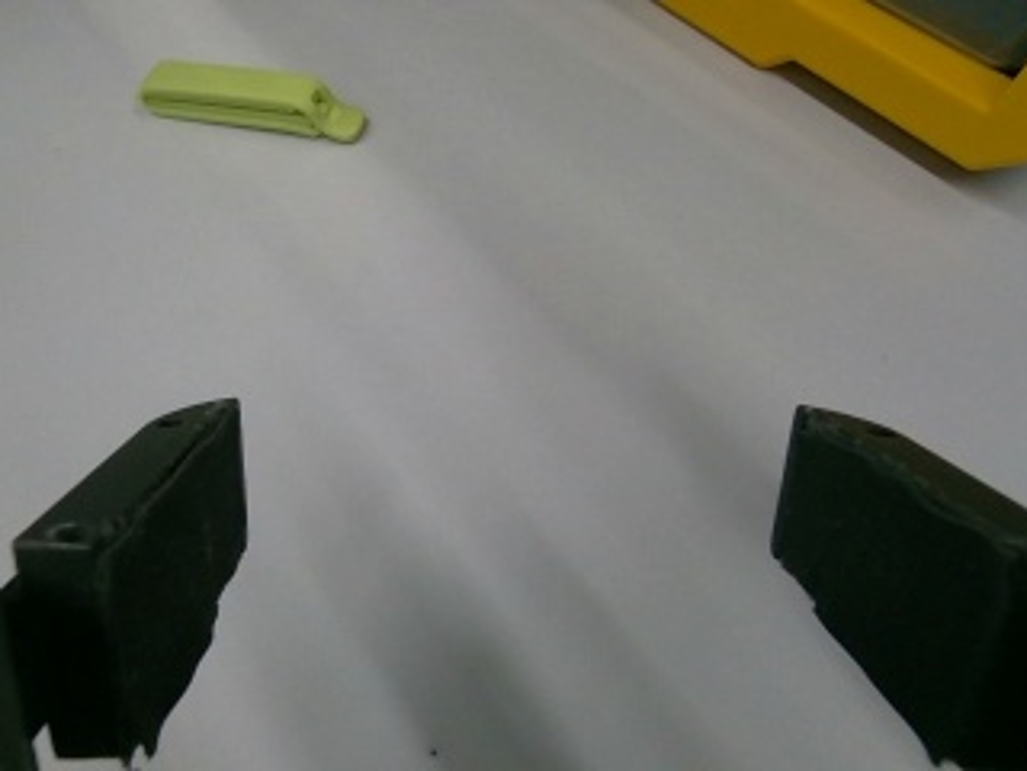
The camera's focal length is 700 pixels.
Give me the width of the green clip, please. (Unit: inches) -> 0.6 inches
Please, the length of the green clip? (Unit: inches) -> 2.5 inches
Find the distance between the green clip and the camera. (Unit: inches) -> 7.7 inches
